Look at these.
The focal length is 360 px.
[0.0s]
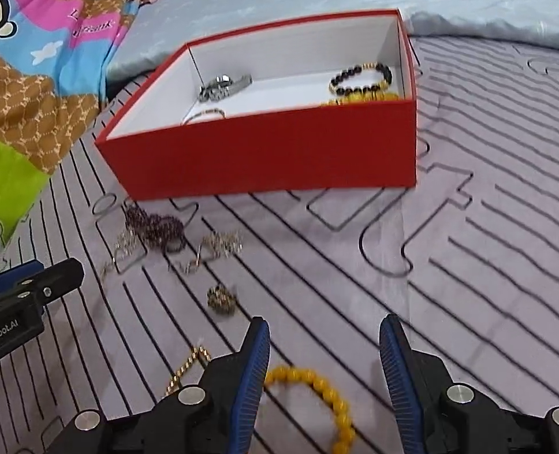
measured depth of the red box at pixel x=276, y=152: 21.9 centimeters
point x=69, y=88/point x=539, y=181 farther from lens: point x=69, y=88
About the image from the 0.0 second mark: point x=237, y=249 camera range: 22.8 centimeters
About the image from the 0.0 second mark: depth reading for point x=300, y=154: 21.7 centimeters
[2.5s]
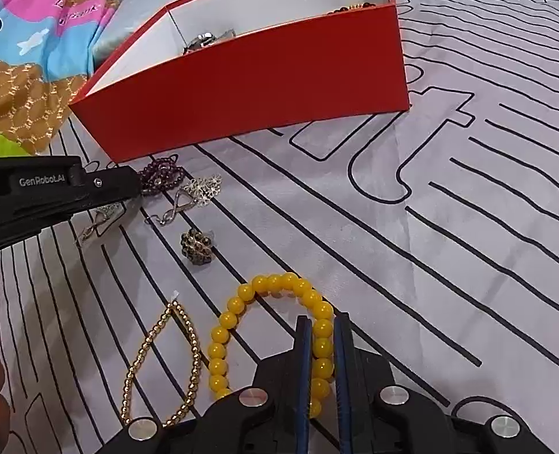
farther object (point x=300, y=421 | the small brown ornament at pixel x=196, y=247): the small brown ornament at pixel x=196, y=247
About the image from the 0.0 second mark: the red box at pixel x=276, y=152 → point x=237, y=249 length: 6.6 centimeters
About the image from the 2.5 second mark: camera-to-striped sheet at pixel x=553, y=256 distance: 11.5 centimeters
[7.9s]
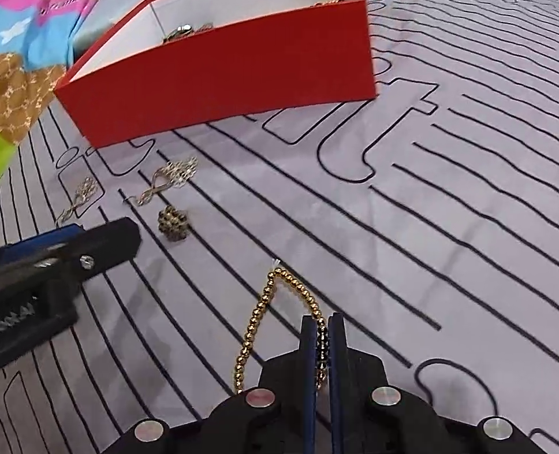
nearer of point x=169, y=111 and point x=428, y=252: point x=428, y=252
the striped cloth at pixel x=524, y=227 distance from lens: 13.4 centimeters
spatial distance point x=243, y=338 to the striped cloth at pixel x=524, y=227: 13.4 centimeters
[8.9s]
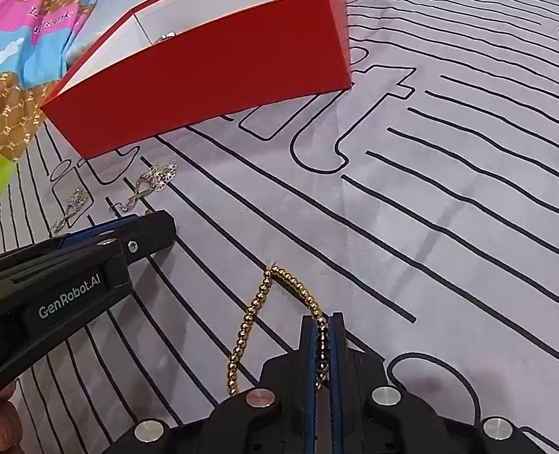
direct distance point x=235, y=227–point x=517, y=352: 13.5 centimeters
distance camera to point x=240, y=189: 18.7 centimeters
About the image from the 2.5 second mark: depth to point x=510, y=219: 13.2 centimeters
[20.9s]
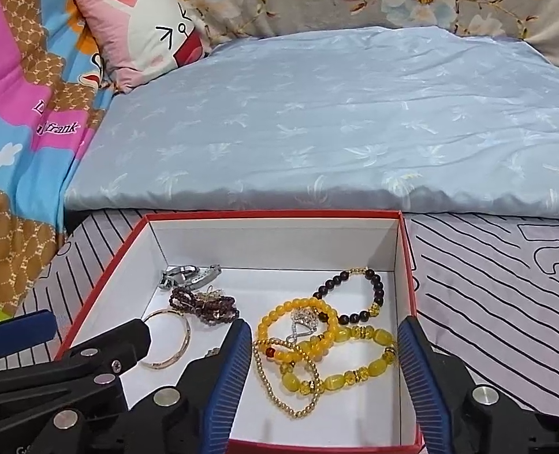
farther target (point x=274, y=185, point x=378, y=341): point x=274, y=185
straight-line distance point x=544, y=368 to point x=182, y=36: 108.3 centimeters
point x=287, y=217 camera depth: 29.2 centimeters
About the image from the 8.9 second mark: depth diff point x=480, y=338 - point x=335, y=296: -3.0 centimeters
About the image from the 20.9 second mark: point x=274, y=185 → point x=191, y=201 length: 10.0 centimeters
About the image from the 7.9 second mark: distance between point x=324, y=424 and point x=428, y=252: 8.3 centimeters
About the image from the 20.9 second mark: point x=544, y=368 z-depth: 19.6 centimeters
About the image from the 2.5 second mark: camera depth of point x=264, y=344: 14.4 centimeters
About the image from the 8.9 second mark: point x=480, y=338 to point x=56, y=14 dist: 85.0 centimeters
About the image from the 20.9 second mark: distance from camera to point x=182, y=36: 90.9 centimeters
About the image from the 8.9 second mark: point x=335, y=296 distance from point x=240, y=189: 8.0 centimeters
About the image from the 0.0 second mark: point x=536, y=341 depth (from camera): 13.8 centimeters
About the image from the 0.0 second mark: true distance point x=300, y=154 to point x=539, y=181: 16.3 centimeters
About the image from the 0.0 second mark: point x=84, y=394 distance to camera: 18.9 centimeters
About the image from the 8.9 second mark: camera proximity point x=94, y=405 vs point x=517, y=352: point x=517, y=352
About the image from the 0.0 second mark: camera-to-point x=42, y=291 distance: 16.5 centimeters
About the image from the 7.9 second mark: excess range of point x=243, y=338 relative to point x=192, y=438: 7.7 centimeters
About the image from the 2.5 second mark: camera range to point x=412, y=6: 27.3 centimeters
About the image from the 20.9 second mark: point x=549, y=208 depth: 31.0 centimeters
